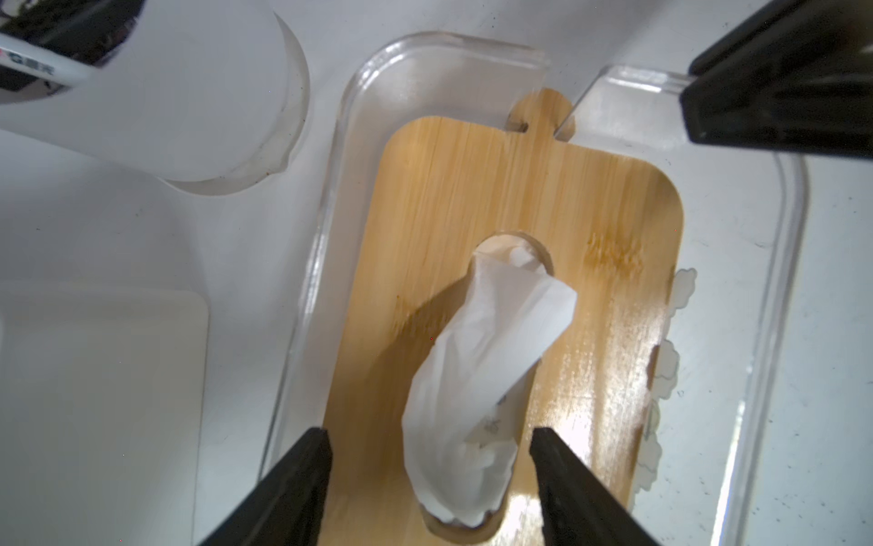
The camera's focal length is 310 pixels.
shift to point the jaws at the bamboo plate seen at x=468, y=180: right: 1.3 centimetres, up: 6.5 centimetres
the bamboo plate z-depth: 10.8 centimetres
